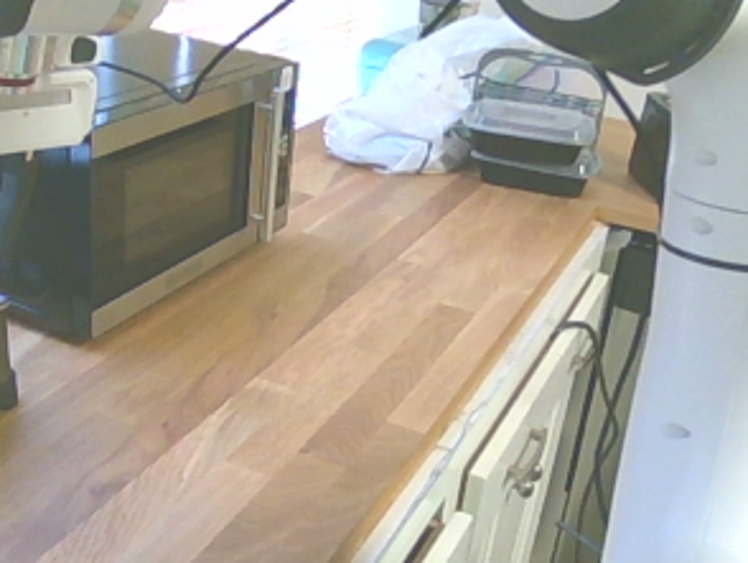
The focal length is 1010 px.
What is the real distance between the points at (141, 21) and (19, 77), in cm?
13.2
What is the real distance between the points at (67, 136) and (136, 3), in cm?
20.9
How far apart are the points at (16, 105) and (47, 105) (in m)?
0.032
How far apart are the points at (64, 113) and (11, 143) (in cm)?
5.7
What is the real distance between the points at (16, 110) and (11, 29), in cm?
18.2
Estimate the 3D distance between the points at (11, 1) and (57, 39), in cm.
17.5
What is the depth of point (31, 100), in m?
0.830
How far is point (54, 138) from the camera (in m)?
0.869
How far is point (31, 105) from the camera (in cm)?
83.0
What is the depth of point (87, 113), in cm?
88.3
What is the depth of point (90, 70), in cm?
85.2
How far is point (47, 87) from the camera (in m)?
0.837
